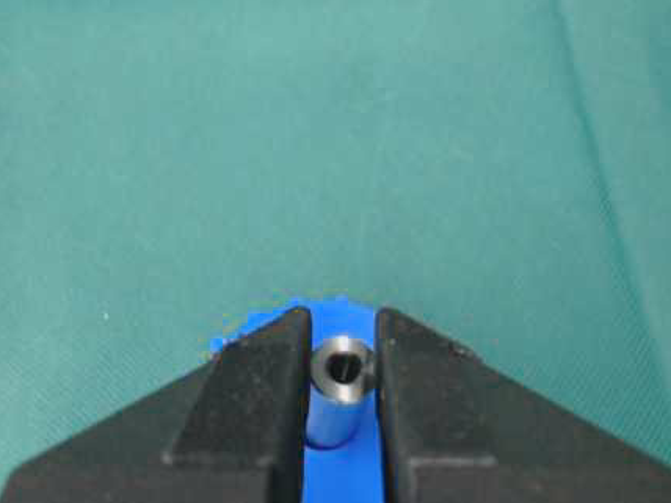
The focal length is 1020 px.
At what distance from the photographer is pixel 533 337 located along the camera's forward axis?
249 millimetres

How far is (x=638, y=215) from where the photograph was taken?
26.6cm

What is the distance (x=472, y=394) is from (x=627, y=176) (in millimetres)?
174

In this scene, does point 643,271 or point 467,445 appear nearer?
point 467,445

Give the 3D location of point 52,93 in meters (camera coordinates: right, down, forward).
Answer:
(-0.078, -0.043, 0.283)

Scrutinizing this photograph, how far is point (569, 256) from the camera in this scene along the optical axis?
26.0cm

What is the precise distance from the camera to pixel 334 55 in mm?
290

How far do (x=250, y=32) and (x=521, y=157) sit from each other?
0.280 ft

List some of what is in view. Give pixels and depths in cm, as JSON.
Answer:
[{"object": "shaft", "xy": [339, 395], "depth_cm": 14.3}]

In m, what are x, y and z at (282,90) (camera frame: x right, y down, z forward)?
(-0.015, -0.045, 0.285)

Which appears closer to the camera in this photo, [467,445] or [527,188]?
[467,445]

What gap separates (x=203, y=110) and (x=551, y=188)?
0.316 ft

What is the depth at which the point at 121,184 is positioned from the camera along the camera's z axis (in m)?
0.269

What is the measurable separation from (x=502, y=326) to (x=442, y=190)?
4.1 cm

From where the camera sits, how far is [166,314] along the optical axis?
252 millimetres

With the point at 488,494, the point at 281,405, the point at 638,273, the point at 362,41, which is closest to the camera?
the point at 488,494

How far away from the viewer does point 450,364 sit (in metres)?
0.124

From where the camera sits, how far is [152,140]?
27.6cm
